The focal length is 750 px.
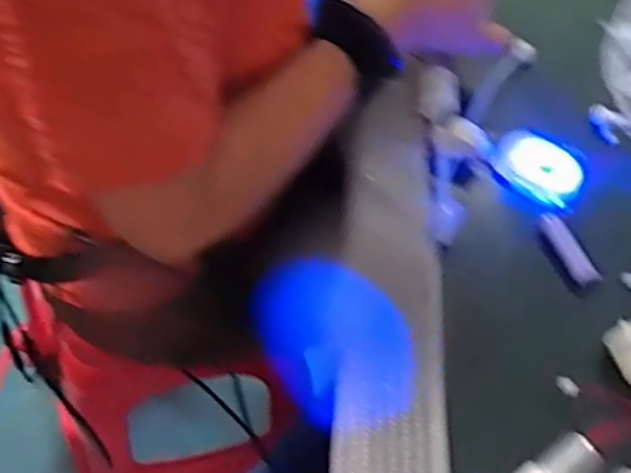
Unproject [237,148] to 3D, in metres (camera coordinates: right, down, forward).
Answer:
(-0.048, -0.054, 0.456)

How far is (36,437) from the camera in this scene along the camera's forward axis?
115.6cm

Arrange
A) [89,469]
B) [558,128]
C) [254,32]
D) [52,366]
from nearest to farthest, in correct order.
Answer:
[254,32] < [558,128] < [52,366] < [89,469]

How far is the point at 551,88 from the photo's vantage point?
60.8cm

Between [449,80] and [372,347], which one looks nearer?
[372,347]

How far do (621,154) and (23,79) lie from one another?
428mm

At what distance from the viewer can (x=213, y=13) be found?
1.390 feet

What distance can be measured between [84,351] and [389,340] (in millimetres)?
412

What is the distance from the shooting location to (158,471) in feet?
3.40

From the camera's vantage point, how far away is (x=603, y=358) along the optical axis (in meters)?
0.50

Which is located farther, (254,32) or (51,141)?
(254,32)

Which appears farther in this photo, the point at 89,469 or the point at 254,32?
the point at 89,469

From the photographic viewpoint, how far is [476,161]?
0.57 meters

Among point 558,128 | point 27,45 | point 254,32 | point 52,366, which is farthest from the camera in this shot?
point 52,366

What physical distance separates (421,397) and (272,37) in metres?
0.25

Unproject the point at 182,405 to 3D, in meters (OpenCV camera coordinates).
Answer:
(-0.163, 0.207, 0.907)

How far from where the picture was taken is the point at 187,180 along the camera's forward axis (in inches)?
17.35

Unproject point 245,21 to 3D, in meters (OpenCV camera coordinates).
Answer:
(-0.043, -0.131, 0.454)

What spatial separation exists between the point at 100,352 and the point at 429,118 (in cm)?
43.4

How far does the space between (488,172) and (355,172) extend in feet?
0.32

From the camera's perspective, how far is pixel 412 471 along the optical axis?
437mm

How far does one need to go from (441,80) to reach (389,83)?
0.132ft

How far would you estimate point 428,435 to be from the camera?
449 millimetres
